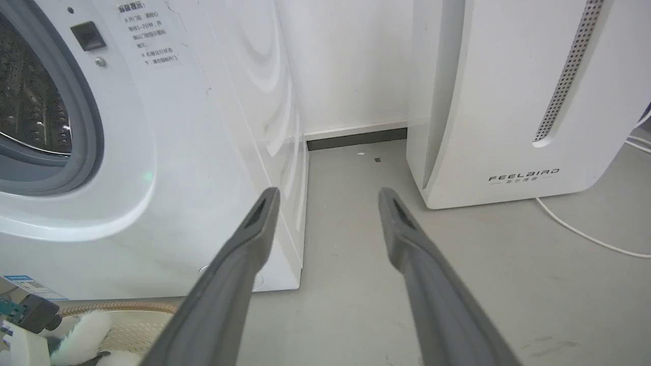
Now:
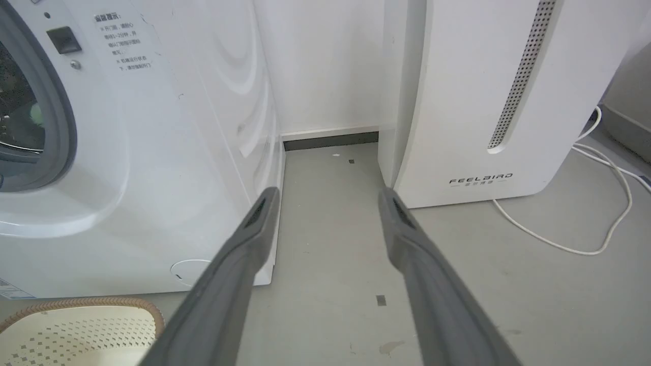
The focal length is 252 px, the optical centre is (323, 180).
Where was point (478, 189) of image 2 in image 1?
[520, 186]
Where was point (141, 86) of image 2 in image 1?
[167, 81]
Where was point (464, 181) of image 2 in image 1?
[505, 178]
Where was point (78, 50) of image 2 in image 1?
[103, 46]
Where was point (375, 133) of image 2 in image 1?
[403, 129]
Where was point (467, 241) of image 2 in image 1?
[509, 244]
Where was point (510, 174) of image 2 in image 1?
[557, 169]
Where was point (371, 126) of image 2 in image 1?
[398, 123]
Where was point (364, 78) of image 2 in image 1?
[390, 72]
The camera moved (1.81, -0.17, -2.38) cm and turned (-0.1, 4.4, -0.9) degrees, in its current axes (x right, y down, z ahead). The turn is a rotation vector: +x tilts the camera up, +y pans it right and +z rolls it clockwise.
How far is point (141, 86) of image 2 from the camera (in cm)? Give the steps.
Same point in image 1: (167, 81)
Lens distortion: small
With the camera's turn undone = (167, 81) rotated by (0.1, -4.4, 0.9) degrees = (140, 73)
Disparity in y = 73 − 86 = -13 px
Pixels from centre = 73 − 180 = -107 px
Depth = (focal length × move down − pixels from centre × move ahead) / disparity = (252 × (-0.17) − (-107) × (-2.38)) / (-13) = (-42.84 − 254.66) / (-13) = -297.5 / (-13) = 22.9 cm
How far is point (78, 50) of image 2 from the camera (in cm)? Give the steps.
Same point in image 1: (103, 46)
Lens distortion: too large to triangulate
Depth by eye ≈ 22.7 cm
